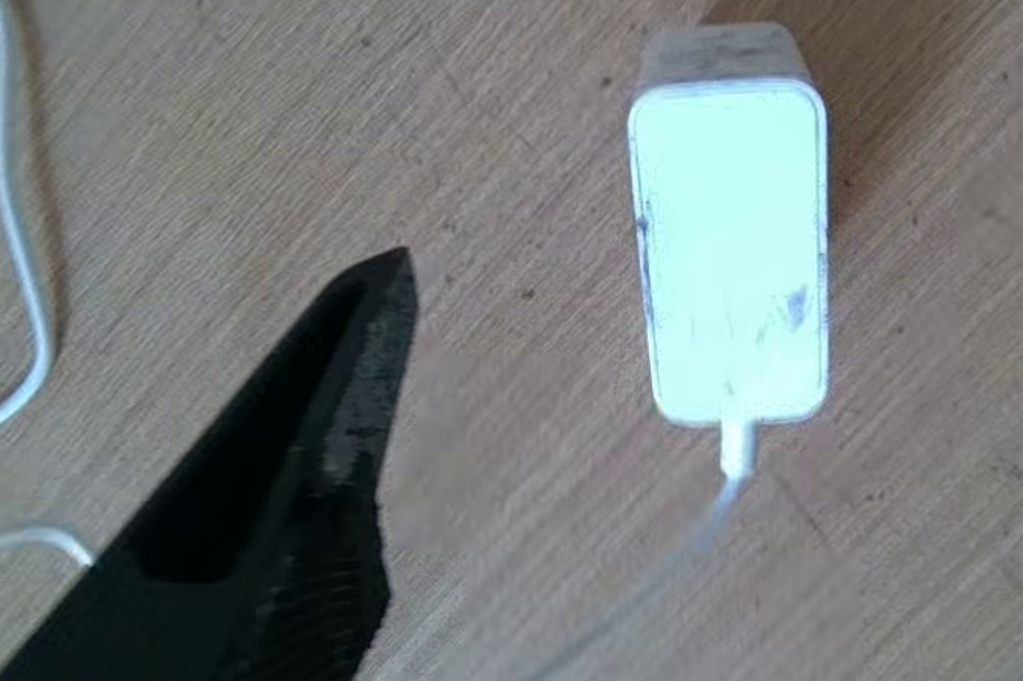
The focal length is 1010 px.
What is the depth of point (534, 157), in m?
0.202
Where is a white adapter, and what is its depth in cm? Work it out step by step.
Pixel: (728, 114)
Edge pixels: (638, 230), (827, 226)
Size in the image = √((827 − 638)² + (230 − 226)²) = 189 px
Real size ≈ 2.8 cm
Depth = focal length × real size ÷ size in the image = 1010 × 2.8 ÷ 189 = 15.0 cm
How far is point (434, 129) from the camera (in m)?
0.202
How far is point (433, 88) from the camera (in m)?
0.201
